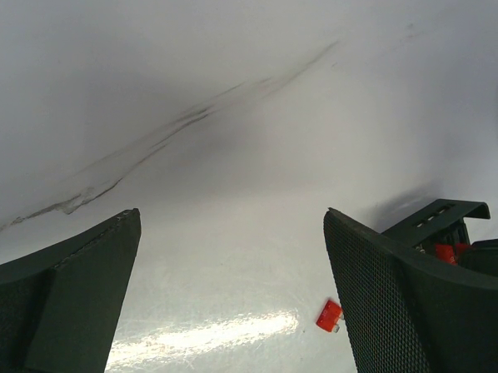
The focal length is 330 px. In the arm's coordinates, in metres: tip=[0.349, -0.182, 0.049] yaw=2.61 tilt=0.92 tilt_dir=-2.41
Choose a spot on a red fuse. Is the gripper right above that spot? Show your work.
Red fuse: pixel (332, 312)
Spot straight below the gripper: (194, 204)
Gap right in the image: about 0.097 m
Gap up in the image: about -0.078 m
Image right, in the arm's axes = (cos(yaw), sin(yaw)) = (cos(2.61), sin(2.61)) = (-0.862, 0.507)
Image up, in the arm's axes = (-sin(yaw), cos(yaw)) = (-0.507, -0.862)
Move = gap right * image right + gap up * image up = 0.097 * (-0.862, 0.507) + (-0.078) * (-0.507, -0.862) = (-0.044, 0.116) m
Target = tip + move = (0.349, -0.182) + (-0.044, 0.116) = (0.305, -0.066) m
Length of the move = sqrt((-0.044)^2 + 0.116^2) = 0.124 m
Lined up (within 0.02 m)? 0.124 >= 0.02, so no
